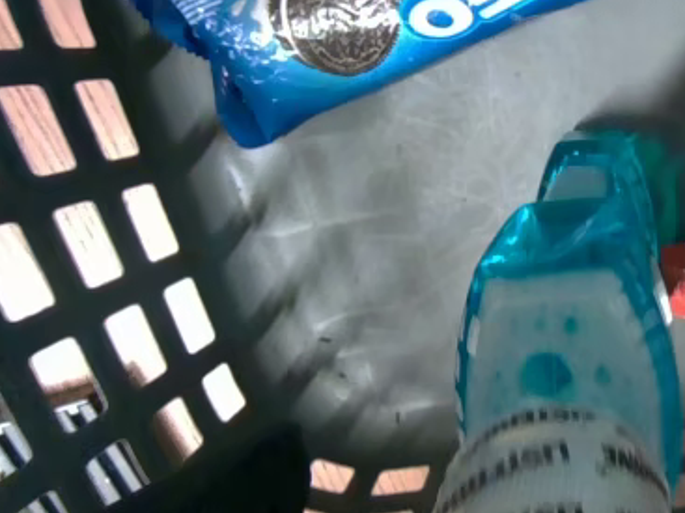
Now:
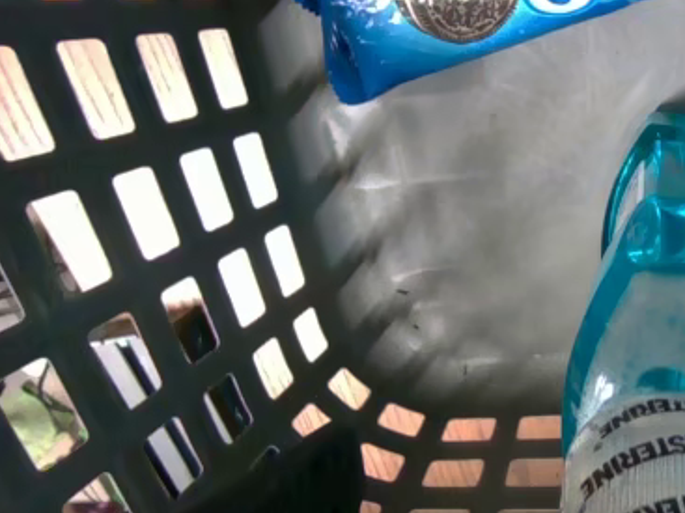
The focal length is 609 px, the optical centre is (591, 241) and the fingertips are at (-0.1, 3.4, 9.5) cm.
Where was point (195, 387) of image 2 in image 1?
[76, 454]
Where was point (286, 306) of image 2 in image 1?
[193, 363]
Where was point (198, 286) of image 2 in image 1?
[80, 347]
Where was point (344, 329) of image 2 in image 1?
[264, 384]
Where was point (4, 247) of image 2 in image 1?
out of view
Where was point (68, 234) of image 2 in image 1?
out of view
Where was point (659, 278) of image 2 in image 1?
[520, 283]
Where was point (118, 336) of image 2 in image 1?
out of view
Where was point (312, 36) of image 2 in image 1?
[204, 81]
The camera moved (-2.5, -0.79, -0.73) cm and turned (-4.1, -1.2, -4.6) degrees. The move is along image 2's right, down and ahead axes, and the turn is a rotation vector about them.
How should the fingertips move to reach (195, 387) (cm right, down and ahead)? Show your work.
Match in image 1: (76, 454)
Lens distortion: small
With the camera's turn undone = (76, 454) rotated by (4.1, 1.2, 4.6) degrees = (94, 364)
Disparity in x = 94 − 195 = -101 px
Pixels from centre = 94 − 591 = -497 px
Depth = (focal length × move right − pixels from centre × move ahead) ÷ disparity = (609 × (-2.5) − (-497) × (-0.73)) ÷ (-101) = (-1522.5 − 362.81) ÷ (-101) = -1885.31 ÷ (-101) = 18.7 cm
Right of the camera ≈ -12.4 cm
Down from the camera ≈ 4.5 cm
Offset = (right, down, depth) − fingertips = (-12.4, 4.5, 18.7) − (-0.1, 3.4, 9.5) = (-12.3, 1.1, 9.2) cm
Between the fingers? no
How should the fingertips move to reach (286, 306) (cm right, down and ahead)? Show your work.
Match in image 1: (193, 363)
Lens distortion: small
With the camera's turn undone = (193, 363) rotated by (4.1, 1.2, 4.6) degrees = (208, 286)
Disparity in x = 208 − 286 = -78 px
Pixels from centre = 208 − 591 = -383 px
Depth = (focal length × move right − pixels from centre × move ahead) ÷ disparity = (609 × (-2.5) − (-383) × (-0.73)) ÷ (-78) = (-1522.5 − 279.59) ÷ (-78) = -1802.09 ÷ (-78) = 23.1 cm
Right of the camera = (x − centre x) × depth ÷ focal length = (286 − 591) × 23.1 ÷ 609 = -11.6 cm
Down from the camera = (y − centre y) × depth ÷ focal length = (306 − 241) × 23.1 ÷ 609 = 2.5 cm
Offset = (right, down, depth) − fingertips = (-11.6, 2.5, 23.1) − (-0.1, 3.4, 9.5) = (-11.5, -0.9, 13.6) cm
Between the fingers? no
